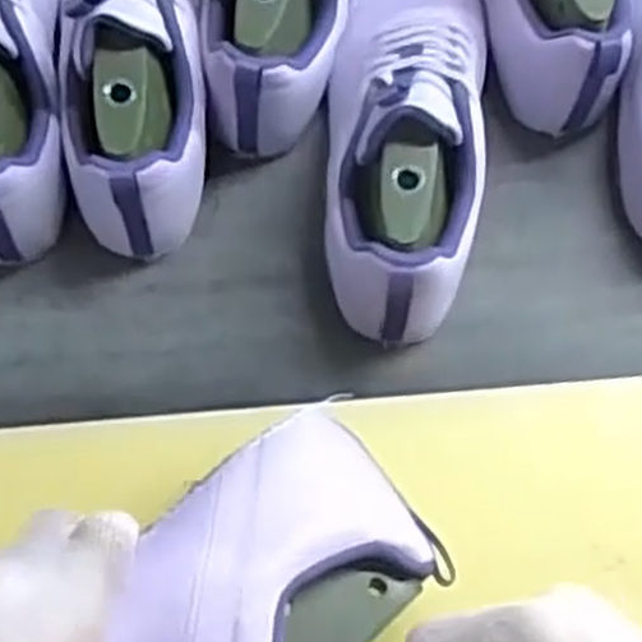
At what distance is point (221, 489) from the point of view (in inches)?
14.93

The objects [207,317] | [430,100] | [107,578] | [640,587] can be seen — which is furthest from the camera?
[207,317]

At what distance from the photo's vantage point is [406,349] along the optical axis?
547mm

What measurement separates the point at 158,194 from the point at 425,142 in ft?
0.462

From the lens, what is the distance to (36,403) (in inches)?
20.97

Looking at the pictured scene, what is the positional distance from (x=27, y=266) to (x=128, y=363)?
0.282ft

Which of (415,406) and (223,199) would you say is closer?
(415,406)

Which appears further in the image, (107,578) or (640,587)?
(640,587)

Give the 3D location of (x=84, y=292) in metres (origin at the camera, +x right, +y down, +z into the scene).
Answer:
(-0.130, -0.015, 0.569)

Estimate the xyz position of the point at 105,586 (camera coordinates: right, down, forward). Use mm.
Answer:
(-74, 91, 349)

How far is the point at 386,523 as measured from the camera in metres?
0.393

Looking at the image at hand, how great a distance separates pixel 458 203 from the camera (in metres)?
0.526

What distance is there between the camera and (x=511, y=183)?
22.90 inches

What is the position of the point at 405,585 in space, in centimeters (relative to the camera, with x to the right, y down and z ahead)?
(3.4, 10.5, 40.0)

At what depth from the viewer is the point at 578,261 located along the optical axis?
0.571 m

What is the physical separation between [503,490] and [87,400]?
0.222 m

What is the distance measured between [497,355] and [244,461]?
0.213 meters

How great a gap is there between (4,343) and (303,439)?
8.81 inches

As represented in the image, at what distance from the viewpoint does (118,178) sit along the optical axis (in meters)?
0.498

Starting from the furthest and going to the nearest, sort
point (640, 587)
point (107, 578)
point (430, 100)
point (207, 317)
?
point (207, 317) > point (430, 100) > point (640, 587) > point (107, 578)

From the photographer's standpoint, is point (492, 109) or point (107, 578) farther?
point (492, 109)

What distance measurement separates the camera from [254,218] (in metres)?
0.594

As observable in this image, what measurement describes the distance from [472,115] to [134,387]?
223 mm
